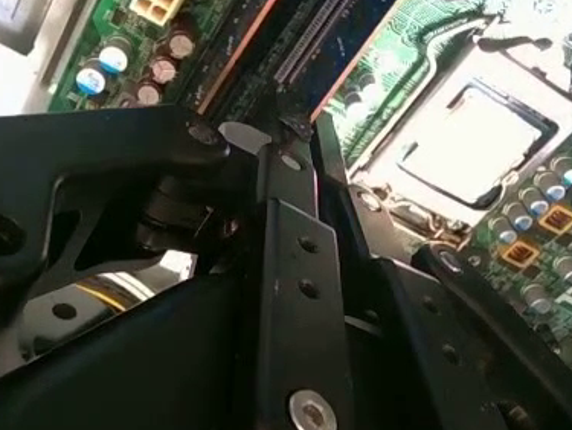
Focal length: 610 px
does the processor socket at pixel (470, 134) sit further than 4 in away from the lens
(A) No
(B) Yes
(B) Yes
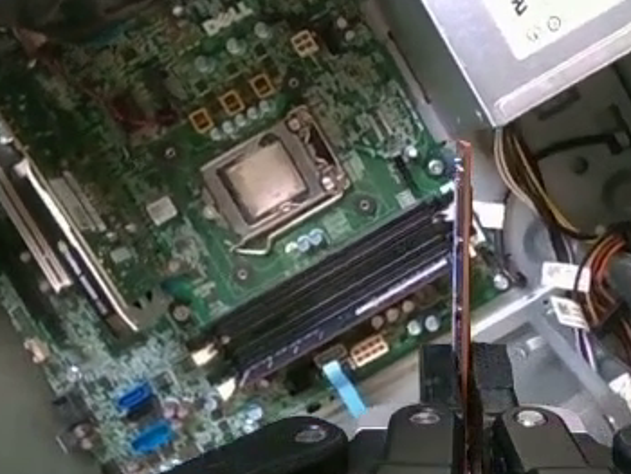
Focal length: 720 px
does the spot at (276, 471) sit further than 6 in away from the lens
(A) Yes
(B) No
(B) No
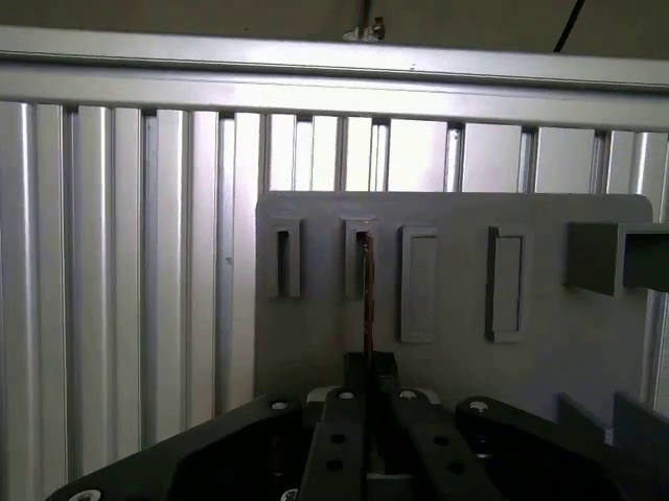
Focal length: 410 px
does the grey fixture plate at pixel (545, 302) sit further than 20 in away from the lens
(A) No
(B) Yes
(A) No
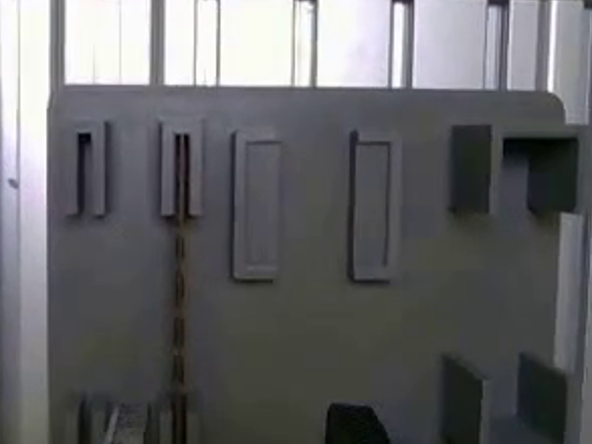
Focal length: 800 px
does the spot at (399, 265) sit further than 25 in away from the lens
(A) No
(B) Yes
(A) No
